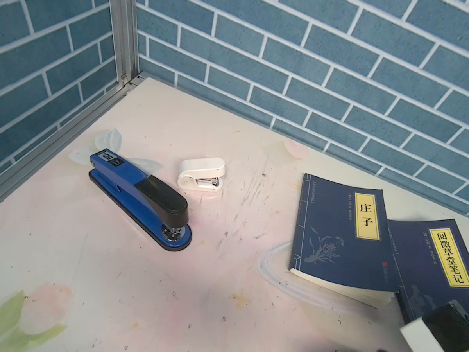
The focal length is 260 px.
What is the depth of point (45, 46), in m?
0.359
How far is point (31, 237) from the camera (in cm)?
28.0
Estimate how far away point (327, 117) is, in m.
0.505
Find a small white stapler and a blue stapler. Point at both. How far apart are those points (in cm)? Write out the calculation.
Small white stapler: at (201, 173), depth ≈ 35.5 cm
Blue stapler: at (140, 198), depth ≈ 29.8 cm
Offset in the image plane ≈ 6.8 cm
Depth offset = 35.5 − 29.8 = 5.7 cm
Total distance = √(offset in the image plane² + depth offset²) = √(6.8² + 5.7²) = 8.9 cm
